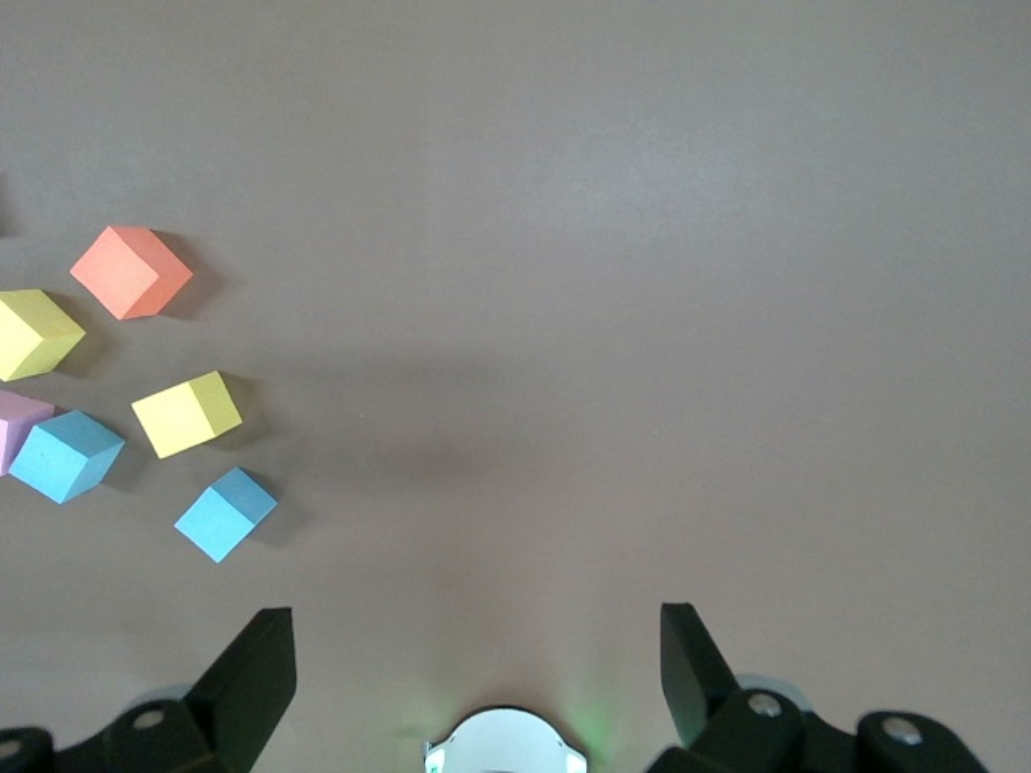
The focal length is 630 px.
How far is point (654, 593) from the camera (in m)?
0.688
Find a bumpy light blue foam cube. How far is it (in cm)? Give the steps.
Position in the image: (234, 503)
Opposite edges: (203, 491), (245, 534)
Size in the image = sqrt((245 - 203)**2 + (534 - 491)**2) = 60 px
Actual size ~ 5.9 cm
Depth = focal length * actual size / size in the image = 630 * 5.9 / 60 = 62.0 cm
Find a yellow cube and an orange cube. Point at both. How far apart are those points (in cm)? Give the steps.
Yellow cube: at (187, 414), depth ~ 58.8 cm
Orange cube: at (134, 274), depth ~ 57.0 cm
Gap across the image ~ 13.6 cm
Depth gap = 58.8 - 57.0 = 1.8 cm
Total distance = sqrt(gap across the image**2 + depth gap**2) = sqrt(13.6**2 + 1.8**2) = 13.7 cm
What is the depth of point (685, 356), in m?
0.630
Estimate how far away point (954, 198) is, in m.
0.589
